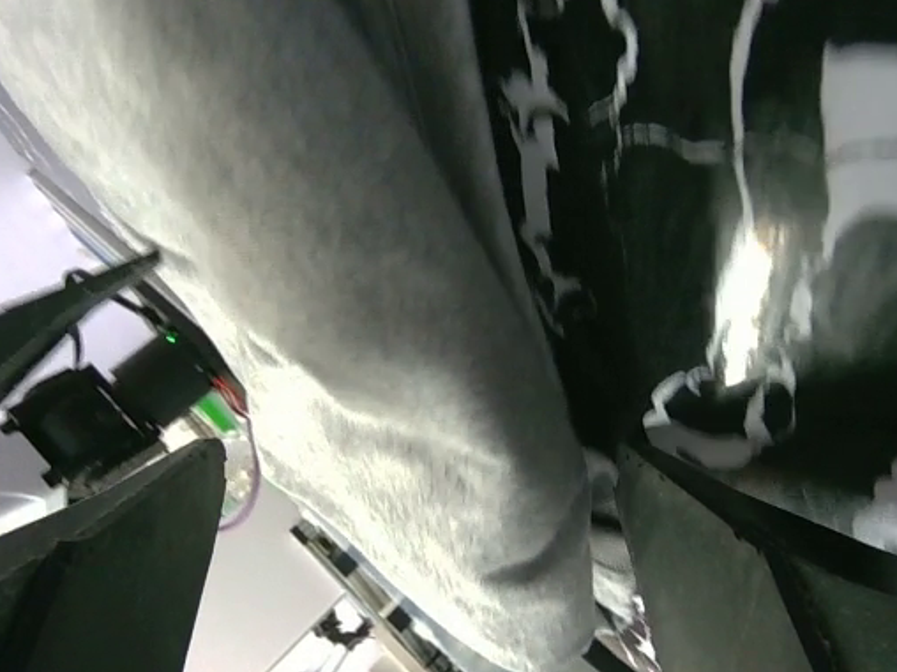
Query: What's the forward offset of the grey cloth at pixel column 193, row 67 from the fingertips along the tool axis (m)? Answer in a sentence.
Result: The grey cloth at pixel column 193, row 67 is 0.012 m ahead.
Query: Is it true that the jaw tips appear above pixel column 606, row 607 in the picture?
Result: Yes.
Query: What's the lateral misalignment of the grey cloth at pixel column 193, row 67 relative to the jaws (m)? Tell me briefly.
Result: Looks like 0.031 m left.
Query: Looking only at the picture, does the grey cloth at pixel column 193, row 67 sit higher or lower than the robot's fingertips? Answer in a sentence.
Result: In the picture, the grey cloth at pixel column 193, row 67 appears higher than the robot's fingertips.
